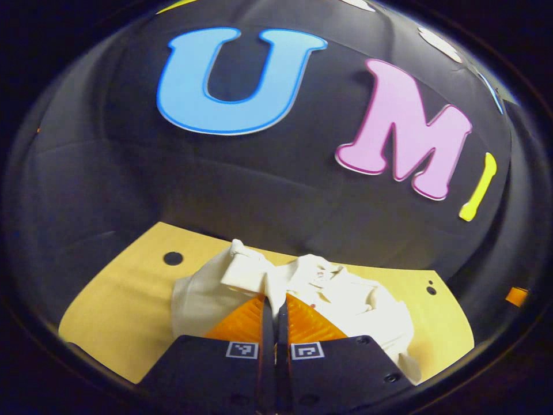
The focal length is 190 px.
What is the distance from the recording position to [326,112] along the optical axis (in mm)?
296

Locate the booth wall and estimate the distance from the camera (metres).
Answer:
(277,173), 0.377 metres

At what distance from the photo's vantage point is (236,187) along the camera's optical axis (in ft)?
1.325

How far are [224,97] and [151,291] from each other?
46.9 centimetres

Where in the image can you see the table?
(121, 311)

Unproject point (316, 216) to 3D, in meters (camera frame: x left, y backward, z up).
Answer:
(-0.095, -0.430, -0.024)

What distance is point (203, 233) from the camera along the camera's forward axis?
1.670ft

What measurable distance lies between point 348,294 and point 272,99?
526mm

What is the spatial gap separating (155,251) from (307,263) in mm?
424

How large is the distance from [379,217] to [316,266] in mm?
231

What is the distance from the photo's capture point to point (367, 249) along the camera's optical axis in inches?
18.91

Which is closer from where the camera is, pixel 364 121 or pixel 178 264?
pixel 364 121

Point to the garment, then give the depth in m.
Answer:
(346, 300), 0.379 m

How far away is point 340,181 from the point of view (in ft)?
1.227

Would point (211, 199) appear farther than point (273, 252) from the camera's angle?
No

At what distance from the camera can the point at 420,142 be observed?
289 mm

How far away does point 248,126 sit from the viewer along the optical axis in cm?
31.4

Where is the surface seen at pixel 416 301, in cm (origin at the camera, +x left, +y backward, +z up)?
(-44.2, -37.9, -33.3)

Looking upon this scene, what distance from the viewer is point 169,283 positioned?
0.327 metres

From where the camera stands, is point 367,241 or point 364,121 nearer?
point 364,121
